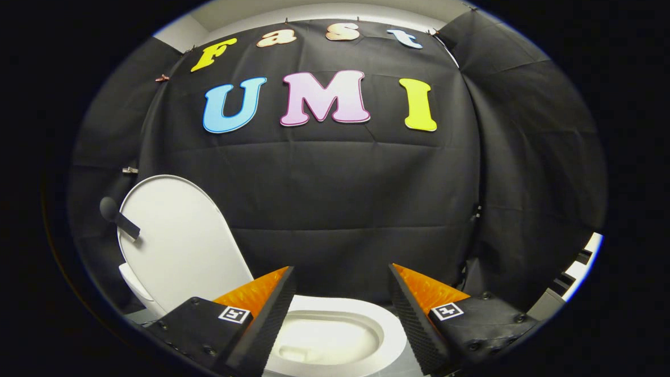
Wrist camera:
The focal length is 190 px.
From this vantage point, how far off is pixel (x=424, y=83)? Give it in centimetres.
70.5
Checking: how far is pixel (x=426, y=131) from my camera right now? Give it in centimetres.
71.3
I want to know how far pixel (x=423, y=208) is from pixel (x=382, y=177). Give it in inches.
9.2
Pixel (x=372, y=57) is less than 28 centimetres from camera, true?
no
